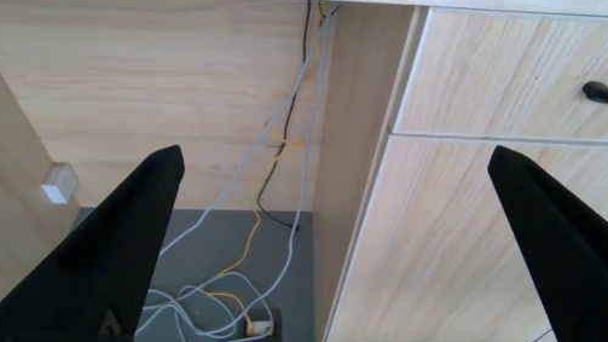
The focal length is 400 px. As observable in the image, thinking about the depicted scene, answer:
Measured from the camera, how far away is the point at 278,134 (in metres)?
1.022

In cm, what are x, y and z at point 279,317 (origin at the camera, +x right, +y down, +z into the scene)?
(-6.4, 39.6, 106.6)

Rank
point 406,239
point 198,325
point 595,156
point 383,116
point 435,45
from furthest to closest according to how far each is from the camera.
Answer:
1. point 198,325
2. point 406,239
3. point 595,156
4. point 383,116
5. point 435,45

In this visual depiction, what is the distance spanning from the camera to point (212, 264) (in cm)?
114.4

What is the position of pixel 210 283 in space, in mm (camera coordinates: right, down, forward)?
(-258, 316, 1109)

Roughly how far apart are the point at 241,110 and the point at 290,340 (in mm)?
602

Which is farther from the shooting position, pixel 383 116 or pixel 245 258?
pixel 245 258

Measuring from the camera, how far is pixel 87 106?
97.1 cm

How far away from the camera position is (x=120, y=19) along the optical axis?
80.4 cm

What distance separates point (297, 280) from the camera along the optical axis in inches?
44.33

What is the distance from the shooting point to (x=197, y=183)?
3.861 ft

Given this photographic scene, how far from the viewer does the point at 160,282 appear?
111.4cm

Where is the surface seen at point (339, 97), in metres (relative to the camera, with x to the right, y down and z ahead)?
(0.063, -0.128, 0.711)

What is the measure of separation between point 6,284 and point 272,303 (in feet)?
2.124

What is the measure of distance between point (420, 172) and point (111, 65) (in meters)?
0.739

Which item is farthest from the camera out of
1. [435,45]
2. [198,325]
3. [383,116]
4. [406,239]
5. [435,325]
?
[198,325]

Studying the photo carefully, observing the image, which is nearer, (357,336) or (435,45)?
(435,45)

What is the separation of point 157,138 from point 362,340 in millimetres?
701

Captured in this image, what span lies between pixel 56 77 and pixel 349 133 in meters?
0.721

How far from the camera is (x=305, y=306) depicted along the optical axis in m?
1.086

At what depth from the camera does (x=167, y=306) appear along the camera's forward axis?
1.071m

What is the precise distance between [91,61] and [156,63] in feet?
0.464

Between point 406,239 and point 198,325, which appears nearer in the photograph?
point 406,239
